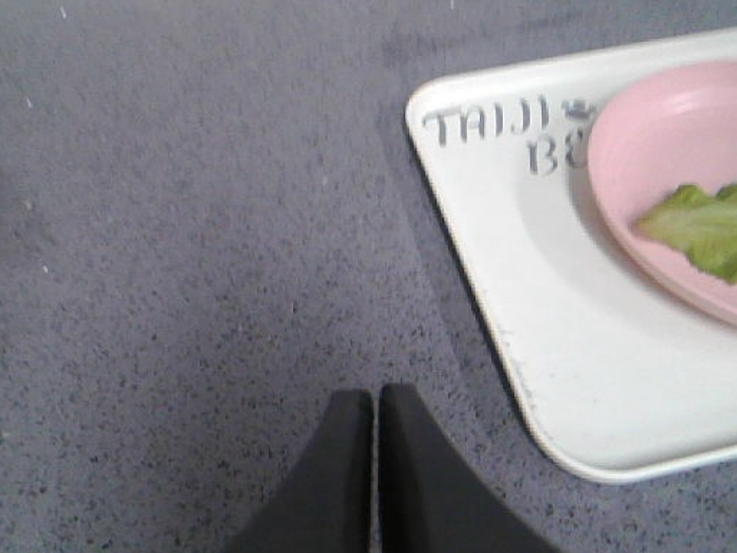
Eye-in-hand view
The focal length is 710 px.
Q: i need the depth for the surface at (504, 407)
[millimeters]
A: 320 mm
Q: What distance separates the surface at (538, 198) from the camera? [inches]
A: 15.7 in
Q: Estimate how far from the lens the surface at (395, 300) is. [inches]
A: 14.2 in
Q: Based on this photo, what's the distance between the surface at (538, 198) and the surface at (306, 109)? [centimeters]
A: 16.3 cm
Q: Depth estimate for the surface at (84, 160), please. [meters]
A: 0.437 m
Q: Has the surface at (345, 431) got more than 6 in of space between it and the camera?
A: No
